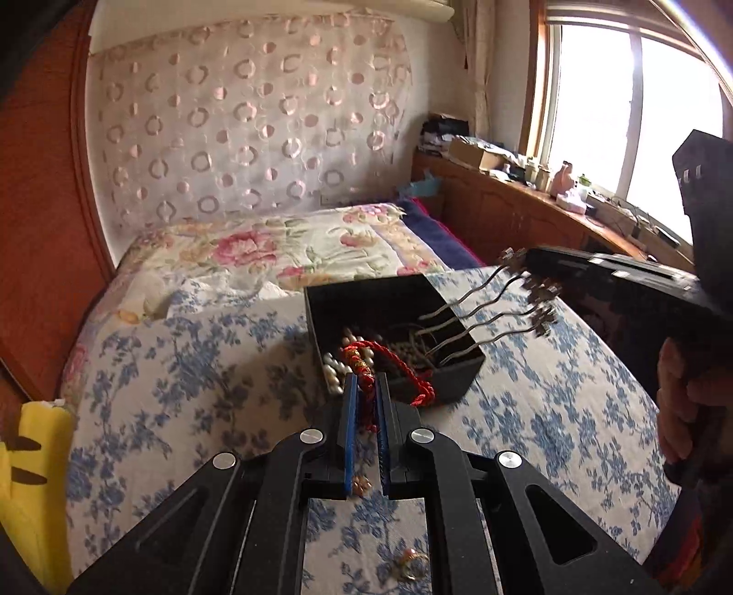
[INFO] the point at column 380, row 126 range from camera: 1766 mm.
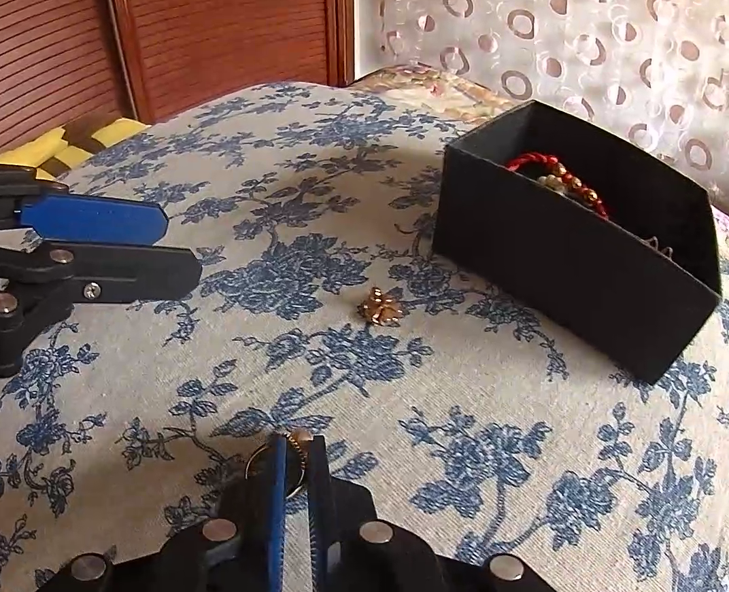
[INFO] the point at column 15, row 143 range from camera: 556 mm.
